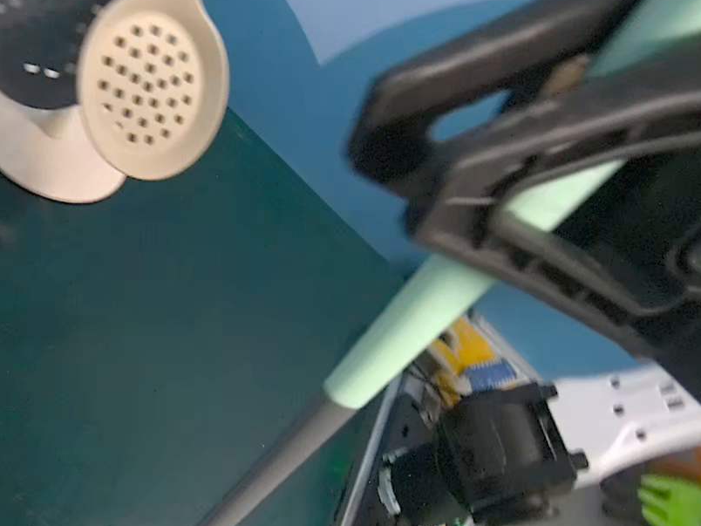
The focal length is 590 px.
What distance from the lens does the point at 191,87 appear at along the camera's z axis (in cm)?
37.0

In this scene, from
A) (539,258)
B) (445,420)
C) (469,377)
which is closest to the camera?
(539,258)

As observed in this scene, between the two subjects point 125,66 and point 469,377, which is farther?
point 469,377

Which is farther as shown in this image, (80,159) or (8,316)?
(80,159)

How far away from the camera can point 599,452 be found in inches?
17.50

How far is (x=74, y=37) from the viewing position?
1.118ft

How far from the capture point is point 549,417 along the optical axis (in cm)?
45.3

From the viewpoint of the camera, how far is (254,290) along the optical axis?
0.532 metres

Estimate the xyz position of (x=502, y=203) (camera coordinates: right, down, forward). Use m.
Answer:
(0.023, -0.008, 0.107)

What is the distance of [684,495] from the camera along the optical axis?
75.0 cm

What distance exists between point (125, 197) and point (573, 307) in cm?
41.8

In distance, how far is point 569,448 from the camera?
455mm

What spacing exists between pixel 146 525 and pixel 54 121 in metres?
0.298

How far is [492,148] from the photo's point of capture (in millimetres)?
101

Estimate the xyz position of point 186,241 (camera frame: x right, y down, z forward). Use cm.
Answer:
(-14.5, -1.7, 50.1)

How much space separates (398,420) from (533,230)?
47.5 centimetres

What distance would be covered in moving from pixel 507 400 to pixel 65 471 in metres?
0.311

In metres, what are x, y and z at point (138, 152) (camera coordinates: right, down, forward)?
(-0.134, -0.066, 0.357)

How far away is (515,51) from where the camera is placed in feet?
0.380

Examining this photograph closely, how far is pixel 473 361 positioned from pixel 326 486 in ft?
0.897

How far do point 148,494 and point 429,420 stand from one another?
312 millimetres

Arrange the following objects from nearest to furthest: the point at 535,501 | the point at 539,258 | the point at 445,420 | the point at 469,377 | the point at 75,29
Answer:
the point at 539,258
the point at 75,29
the point at 535,501
the point at 445,420
the point at 469,377

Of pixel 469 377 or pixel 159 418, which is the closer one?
pixel 159 418
